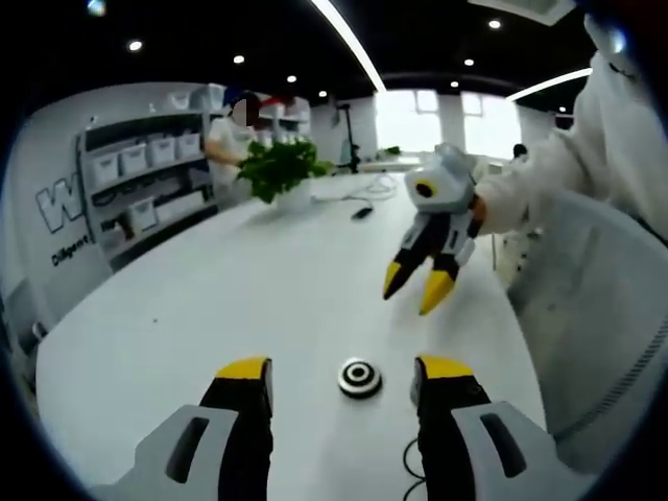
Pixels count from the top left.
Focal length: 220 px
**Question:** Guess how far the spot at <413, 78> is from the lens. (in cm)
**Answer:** 380.6 cm.

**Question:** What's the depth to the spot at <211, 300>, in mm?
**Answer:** Looks like 355 mm.

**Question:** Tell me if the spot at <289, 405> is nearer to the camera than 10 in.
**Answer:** Yes

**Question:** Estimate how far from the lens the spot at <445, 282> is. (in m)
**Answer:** About 0.210 m.

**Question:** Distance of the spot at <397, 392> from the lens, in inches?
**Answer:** Estimated at 7.1 in.

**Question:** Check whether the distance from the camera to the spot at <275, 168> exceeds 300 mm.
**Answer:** Yes

